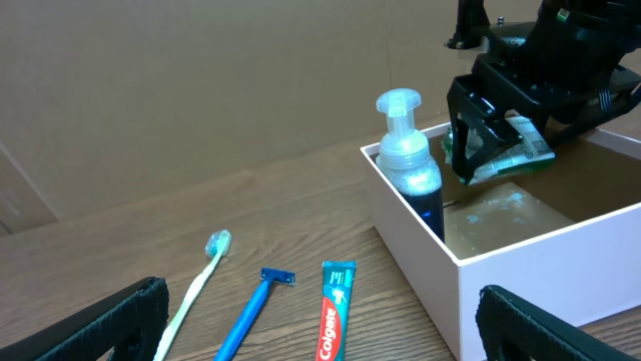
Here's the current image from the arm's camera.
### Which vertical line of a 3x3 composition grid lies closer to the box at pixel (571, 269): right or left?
Right.

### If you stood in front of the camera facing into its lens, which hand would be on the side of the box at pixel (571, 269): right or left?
Left.

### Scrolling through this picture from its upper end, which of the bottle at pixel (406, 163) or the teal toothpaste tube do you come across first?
The bottle.

